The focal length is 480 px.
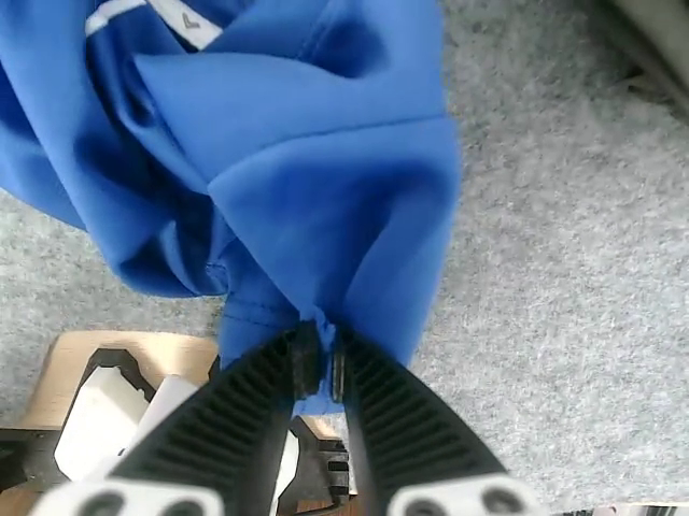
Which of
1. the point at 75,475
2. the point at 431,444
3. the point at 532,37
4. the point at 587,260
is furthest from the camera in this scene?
the point at 75,475

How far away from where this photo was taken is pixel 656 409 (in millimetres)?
215

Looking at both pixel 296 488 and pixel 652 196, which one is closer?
pixel 652 196

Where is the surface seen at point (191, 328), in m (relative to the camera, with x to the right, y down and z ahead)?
(-0.069, 0.029, 0.205)

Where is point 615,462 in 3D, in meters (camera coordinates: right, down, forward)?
(0.122, 0.096, 0.228)

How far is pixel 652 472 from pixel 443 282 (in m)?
0.149

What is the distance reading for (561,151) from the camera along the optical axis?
6.55 inches

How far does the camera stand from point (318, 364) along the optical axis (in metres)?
0.124

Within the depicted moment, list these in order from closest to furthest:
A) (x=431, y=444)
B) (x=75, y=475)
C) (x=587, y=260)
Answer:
(x=431, y=444)
(x=587, y=260)
(x=75, y=475)

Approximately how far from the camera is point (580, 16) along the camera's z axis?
14.8cm

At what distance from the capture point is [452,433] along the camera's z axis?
9.2 centimetres

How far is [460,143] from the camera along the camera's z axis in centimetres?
16.5

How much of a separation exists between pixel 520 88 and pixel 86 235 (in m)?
0.167

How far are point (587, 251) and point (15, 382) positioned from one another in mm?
253

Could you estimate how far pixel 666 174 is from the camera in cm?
16.9

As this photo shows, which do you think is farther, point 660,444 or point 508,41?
point 660,444

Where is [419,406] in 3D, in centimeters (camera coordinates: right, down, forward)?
(1.3, 3.1, 10.0)

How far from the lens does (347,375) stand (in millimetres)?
120

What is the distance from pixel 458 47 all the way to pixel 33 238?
0.173 meters

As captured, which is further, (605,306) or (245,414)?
(605,306)

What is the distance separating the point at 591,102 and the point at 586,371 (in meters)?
0.111

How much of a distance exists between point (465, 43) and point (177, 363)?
0.574ft

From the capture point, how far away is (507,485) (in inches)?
3.02
